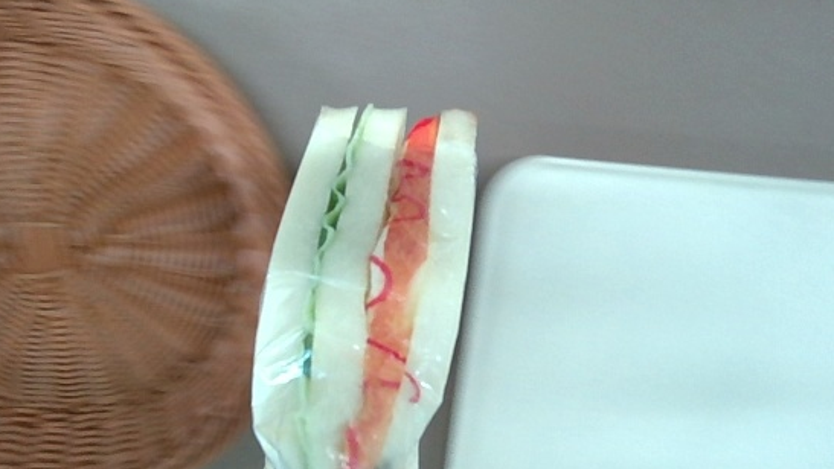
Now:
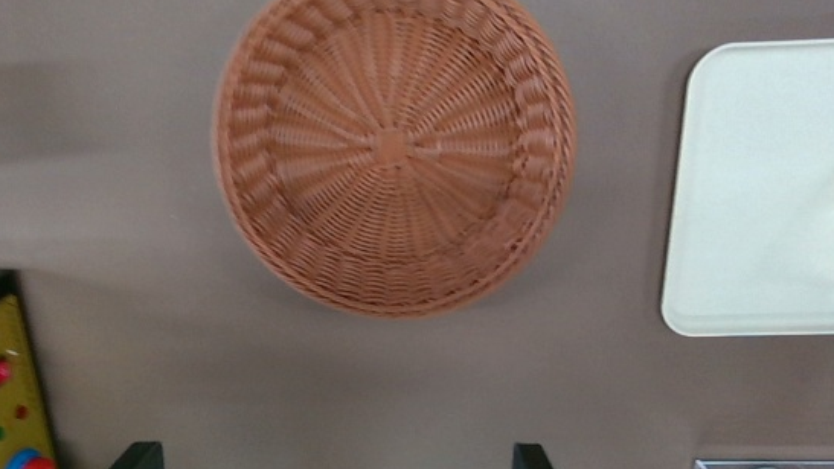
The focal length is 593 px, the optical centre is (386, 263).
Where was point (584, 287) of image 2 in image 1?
hidden
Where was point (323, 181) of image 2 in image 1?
out of view
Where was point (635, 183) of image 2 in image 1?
hidden
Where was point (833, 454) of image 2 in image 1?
out of view
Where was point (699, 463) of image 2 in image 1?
out of view
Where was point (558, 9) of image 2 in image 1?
[303, 77]
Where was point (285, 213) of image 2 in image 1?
out of view
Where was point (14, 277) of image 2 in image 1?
out of view
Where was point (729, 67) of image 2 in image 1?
[539, 187]
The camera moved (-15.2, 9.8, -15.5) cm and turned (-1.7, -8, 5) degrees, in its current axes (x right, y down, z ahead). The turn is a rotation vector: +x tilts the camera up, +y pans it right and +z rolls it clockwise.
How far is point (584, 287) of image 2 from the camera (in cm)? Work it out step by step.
Same point in image 1: hidden, so can't triangulate
Depth by eye ~ 56.2 cm
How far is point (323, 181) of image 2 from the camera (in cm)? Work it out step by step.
Same point in image 1: out of view, so can't triangulate
Depth by eye ~ 53.1 cm
